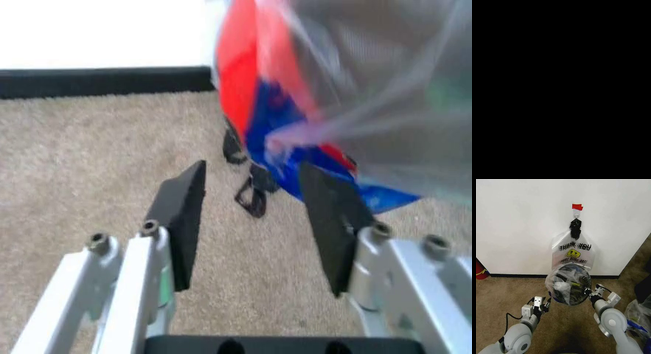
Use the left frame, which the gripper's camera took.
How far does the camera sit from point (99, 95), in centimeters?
48.6 centimeters.
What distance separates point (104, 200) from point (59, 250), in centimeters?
8.4 centimeters.
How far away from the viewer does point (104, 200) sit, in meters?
0.409 meters.
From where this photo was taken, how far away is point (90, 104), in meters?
0.476 meters.
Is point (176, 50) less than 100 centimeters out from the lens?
Yes.
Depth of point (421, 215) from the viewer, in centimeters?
51.2 centimeters.
